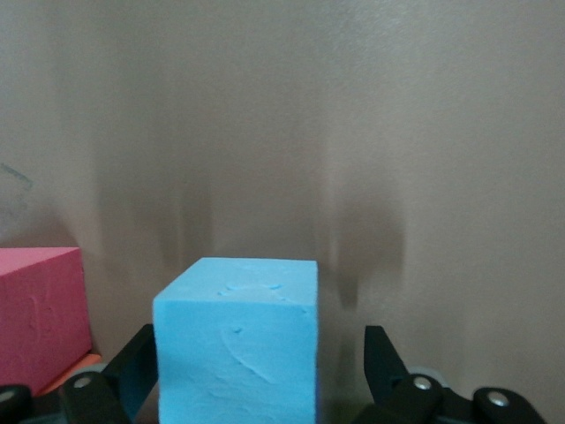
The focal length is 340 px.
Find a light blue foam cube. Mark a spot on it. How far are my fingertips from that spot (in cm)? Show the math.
Where the fingertips would meet: pixel (263, 345), depth ≈ 16.4 cm
Light blue foam cube: pixel (236, 320), depth ≈ 11.4 cm
Ahead = object depth - fingertip depth = 11.4 - 16.4 = -5.0 cm
Right of the fingertips ≈ -0.6 cm
Down from the fingertips ≈ -2.7 cm
Straight-line distance = √(ahead² + right² + down²) = √((-5.0)² + (-0.6)² + (-2.7)²) = 5.7 cm
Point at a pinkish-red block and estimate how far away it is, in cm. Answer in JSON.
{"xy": [44, 315], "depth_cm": 16.0}
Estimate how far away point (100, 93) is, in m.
0.173
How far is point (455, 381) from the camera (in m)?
0.179
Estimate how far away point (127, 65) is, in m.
0.170
